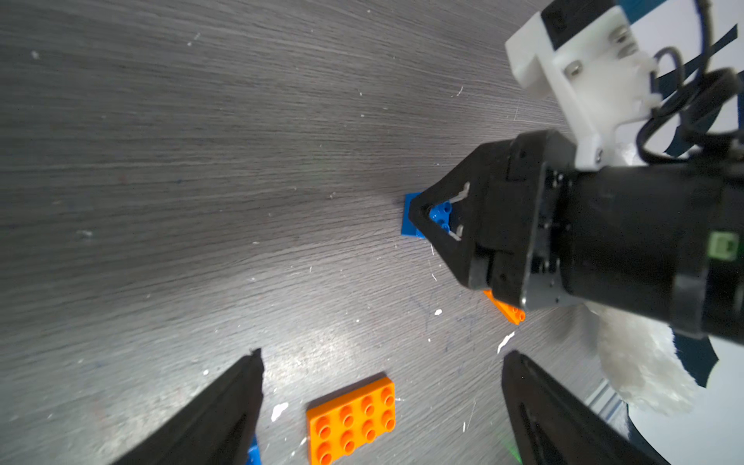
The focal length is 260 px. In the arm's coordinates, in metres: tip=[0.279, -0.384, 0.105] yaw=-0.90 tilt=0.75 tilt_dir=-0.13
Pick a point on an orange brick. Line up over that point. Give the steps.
Orange brick: pixel (352, 419)
Going straight down, the gripper lands at: (303, 312)
Gap right in the image ≈ 0.029 m
Gap up in the image ≈ -0.068 m
Image right, in the arm's axes = (cos(yaw), sin(yaw)) = (cos(-0.90), sin(-0.90)) = (0.622, -0.783)
Image up, in the arm's axes = (-sin(yaw), cos(yaw)) = (0.783, 0.622)
Move = gap right * image right + gap up * image up = 0.029 * (0.622, -0.783) + (-0.068) * (0.783, 0.622) = (-0.035, -0.065) m
New position = tip + move = (0.279, -0.384) + (-0.035, -0.065) = (0.244, -0.449) m
Length of the move = sqrt((-0.035)^2 + (-0.065)^2) = 0.074 m
Lined up to begin with (within 0.02 m)? 0.074 >= 0.02, so no
